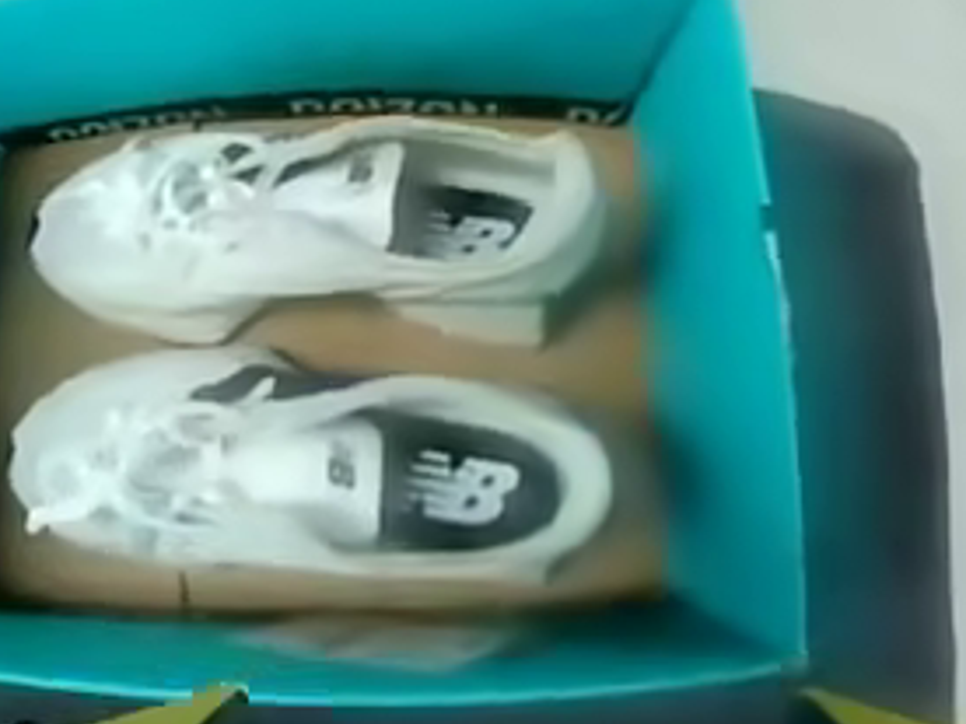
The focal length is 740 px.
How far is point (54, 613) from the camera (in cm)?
33.3
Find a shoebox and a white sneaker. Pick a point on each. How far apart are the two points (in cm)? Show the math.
Shoebox: at (442, 26), depth: about 29.8 cm
White sneaker: at (180, 459), depth: about 27.0 cm
Difference across the image: about 21.9 cm
Depth difference = 29.8 - 27.0 = 2.8 cm
Straight-line distance = sqrt(difference across the image^2 + depth difference^2) = sqrt(21.9^2 + 2.8^2) = 22.1 cm
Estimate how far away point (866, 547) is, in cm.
40.7
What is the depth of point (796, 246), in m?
0.412
